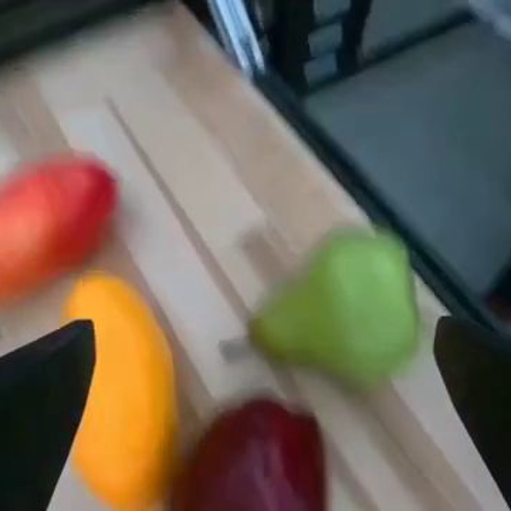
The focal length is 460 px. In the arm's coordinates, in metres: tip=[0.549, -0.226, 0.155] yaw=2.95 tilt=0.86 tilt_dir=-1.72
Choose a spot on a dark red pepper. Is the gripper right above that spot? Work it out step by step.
Dark red pepper: at (247, 457)
Where the gripper would land: (259, 419)
Error right in the image ≈ -0.006 m
Error up in the image ≈ -0.015 m
Image right, in the arm's axes = (cos(yaw), sin(yaw)) = (cos(2.95), sin(2.95)) = (-0.982, 0.190)
Image up, in the arm's axes = (-sin(yaw), cos(yaw)) = (-0.190, -0.982)
Move = error right * image right + error up * image up = -0.006 * (-0.982, 0.190) + (-0.015) * (-0.190, -0.982) = (0.009, 0.014) m
Goal = tip + move = (0.549, -0.226) + (0.009, 0.014) = (0.558, -0.212) m
Length of the move = sqrt(0.009^2 + 0.014^2) = 0.017 m
Lined up (within 0.02 m)? 0.017 < 0.02, so yes
